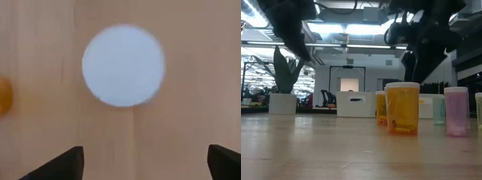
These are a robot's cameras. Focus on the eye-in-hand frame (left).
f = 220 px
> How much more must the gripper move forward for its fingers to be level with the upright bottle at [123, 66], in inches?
0.9
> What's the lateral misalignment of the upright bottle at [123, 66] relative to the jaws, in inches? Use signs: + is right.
-0.5
